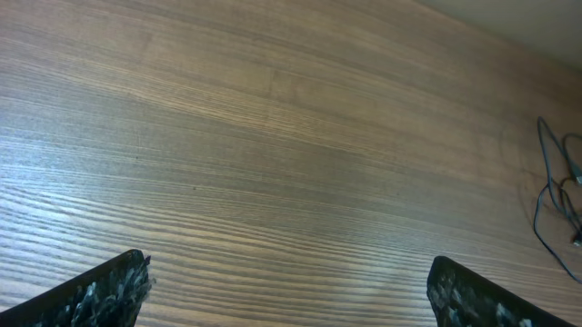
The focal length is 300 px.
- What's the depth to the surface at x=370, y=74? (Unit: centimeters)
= 48.4
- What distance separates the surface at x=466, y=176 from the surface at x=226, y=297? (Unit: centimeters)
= 40.9
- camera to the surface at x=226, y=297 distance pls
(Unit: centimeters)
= 29.9
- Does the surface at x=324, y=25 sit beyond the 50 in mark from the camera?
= No
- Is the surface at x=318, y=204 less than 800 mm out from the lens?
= Yes
